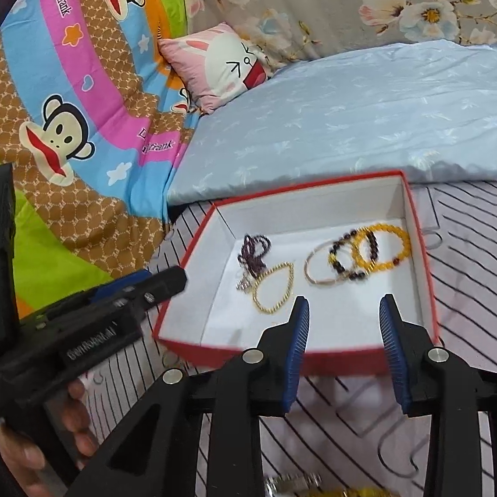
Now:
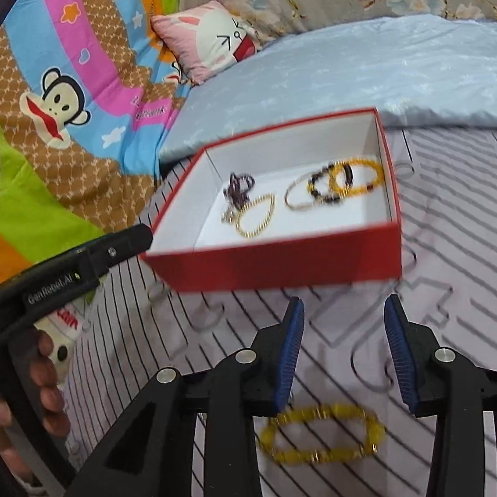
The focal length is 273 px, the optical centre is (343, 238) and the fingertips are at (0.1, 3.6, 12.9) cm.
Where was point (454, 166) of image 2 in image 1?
[483, 232]
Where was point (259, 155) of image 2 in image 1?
[275, 214]
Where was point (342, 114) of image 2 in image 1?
[366, 177]
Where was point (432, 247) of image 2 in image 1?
[461, 334]
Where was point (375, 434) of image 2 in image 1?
out of view
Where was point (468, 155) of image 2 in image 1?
out of view
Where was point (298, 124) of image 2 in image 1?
[318, 185]
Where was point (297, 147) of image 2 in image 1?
[316, 208]
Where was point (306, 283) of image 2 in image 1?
[334, 374]
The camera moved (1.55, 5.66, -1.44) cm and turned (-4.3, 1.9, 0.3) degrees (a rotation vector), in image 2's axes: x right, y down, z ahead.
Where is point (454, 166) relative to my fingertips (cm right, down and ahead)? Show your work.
Same point in image 1: (483, 232)
Lens distortion: too large to triangulate
Estimated depth ~ 28.8 cm
Right of the camera ~ 12.8 cm
Down from the camera ~ -8.3 cm
Offset = (right, down, depth) - fingertips = (12.8, -8.3, 28.8) - (0.1, 3.6, 12.9) = (12.7, -11.9, 15.9) cm
Is that point where the fingertips would close? no
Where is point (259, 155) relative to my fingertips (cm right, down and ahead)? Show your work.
Same point in image 1: (275, 214)
Lens distortion: too large to triangulate
Estimated depth ~ 32.7 cm
Right of the camera ~ -10.7 cm
Down from the camera ~ -10.7 cm
Offset = (right, down, depth) - fingertips = (-10.7, -10.7, 32.7) - (0.1, 3.6, 12.9) = (-10.8, -14.3, 19.8) cm
Is that point where the fingertips would close? no
